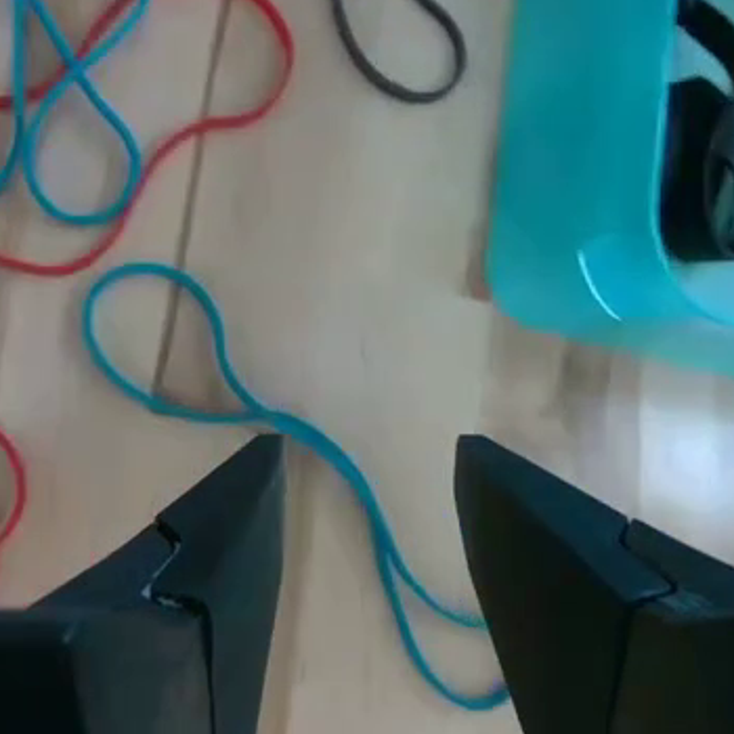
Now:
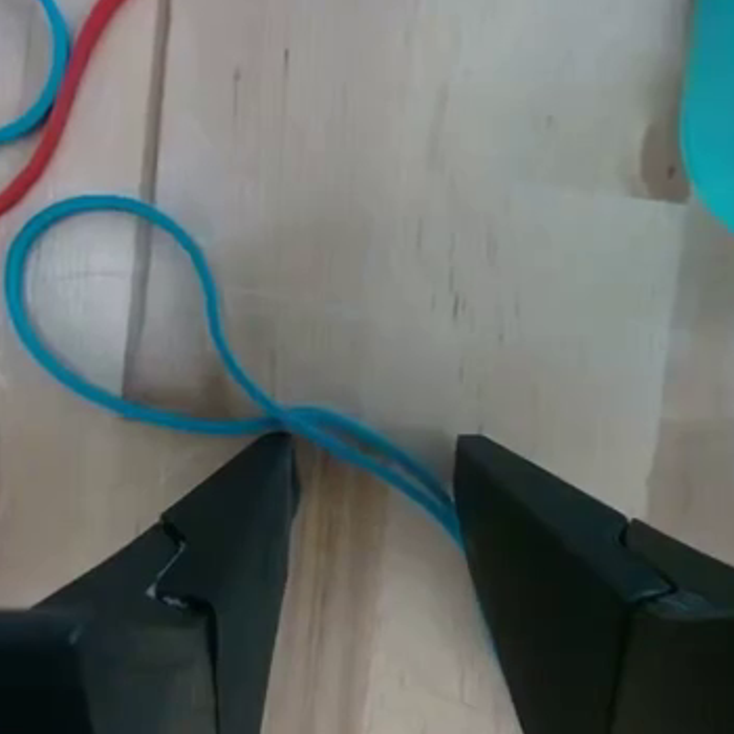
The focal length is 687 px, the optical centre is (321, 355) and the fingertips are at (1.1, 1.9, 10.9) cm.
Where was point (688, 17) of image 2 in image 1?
[491, 189]
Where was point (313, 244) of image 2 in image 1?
[280, 306]
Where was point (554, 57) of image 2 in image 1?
[418, 214]
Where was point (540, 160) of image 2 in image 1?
[411, 270]
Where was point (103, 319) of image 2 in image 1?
[143, 344]
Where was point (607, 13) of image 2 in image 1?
[446, 194]
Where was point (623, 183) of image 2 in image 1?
[456, 287]
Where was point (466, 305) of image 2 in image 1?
[370, 353]
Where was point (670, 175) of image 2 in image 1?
[480, 286]
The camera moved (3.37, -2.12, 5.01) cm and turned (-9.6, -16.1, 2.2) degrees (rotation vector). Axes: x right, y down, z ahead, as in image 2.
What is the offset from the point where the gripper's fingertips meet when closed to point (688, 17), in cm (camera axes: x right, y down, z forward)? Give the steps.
Same point in image 1: (491, 189)
Lens distortion: small, but there's too little parallax to triangulate reliably
Estimated depth ≈ 9.6 cm
Right of the camera = (x − centre x) × depth / focal length = (688 − 321) × 9.6 / 687 = 5.1 cm
Down from the camera = (y − centre y) × depth / focal length = (17 − 355) × 9.6 / 687 = -4.7 cm
From the fingertips = (right, down, depth) − fingertips = (5.1, -4.7, 9.6) − (1.1, 1.9, 10.9) = (4.0, -6.6, -1.3) cm
Between the fingers? no
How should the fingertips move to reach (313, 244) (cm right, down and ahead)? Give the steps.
Same point in image 1: (280, 306)
Lens distortion: small
With the camera's turn undone = (280, 306) rotated by (9.6, 16.1, -2.2) degrees = (473, 182)
Parallax in x = 473 − 313 = 160 px
Pixels from centre = 473 − 321 = 152 px
Depth = (focal length × move right − pixels from centre × move ahead) / parallax = (687 × 3.37 − 152 × 5.01) / 160 = (2315.19 − 761.52) / 160 = 1553.67 / 160 = 9.7 cm
Right of the camera = (x − centre x) × depth / focal length = (313 − 321) × 9.7 / 687 = -0.1 cm
Down from the camera = (y − centre y) × depth / focal length = (244 − 355) × 9.7 / 687 = -1.6 cm
From the fingertips = (right, down, depth) − fingertips = (-0.1, -1.6, 9.7) − (1.1, 1.9, 10.9) = (-1.2, -3.5, -1.2) cm
Between the fingers? no
